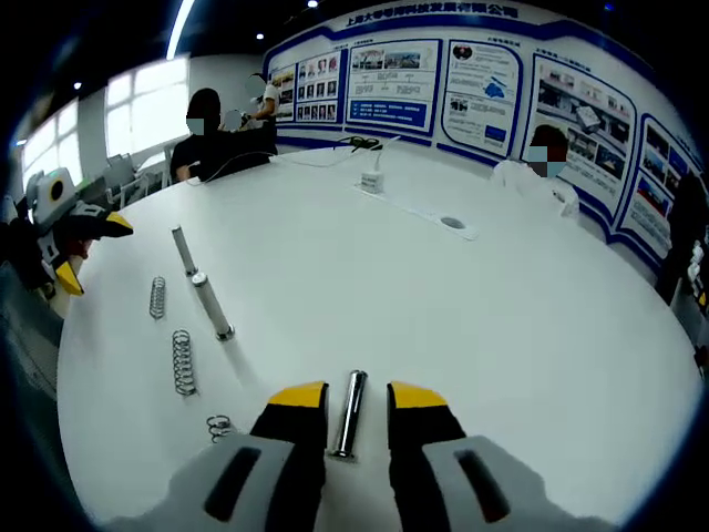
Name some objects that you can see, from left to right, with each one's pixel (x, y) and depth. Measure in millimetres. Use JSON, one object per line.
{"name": "metal pin", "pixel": [178, 236], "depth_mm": 179}
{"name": "metal coil spring", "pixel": [184, 379], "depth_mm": 119}
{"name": "metal coil spring", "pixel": [219, 426], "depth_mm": 100}
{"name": "metal pin", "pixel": [224, 329], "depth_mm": 151}
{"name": "metal pin", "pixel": [343, 444], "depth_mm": 97}
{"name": "white plug adapter", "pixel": [372, 180], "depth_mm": 398}

